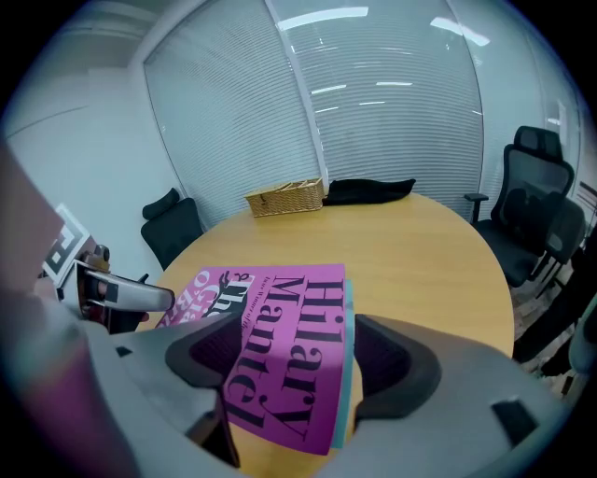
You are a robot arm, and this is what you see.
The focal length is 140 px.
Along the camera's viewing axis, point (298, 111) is 56.0 centimetres out.
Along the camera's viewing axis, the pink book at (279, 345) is 9.5 centimetres out.
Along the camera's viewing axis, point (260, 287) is 15.3 centimetres out.
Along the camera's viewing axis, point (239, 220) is 60.8 centimetres out.
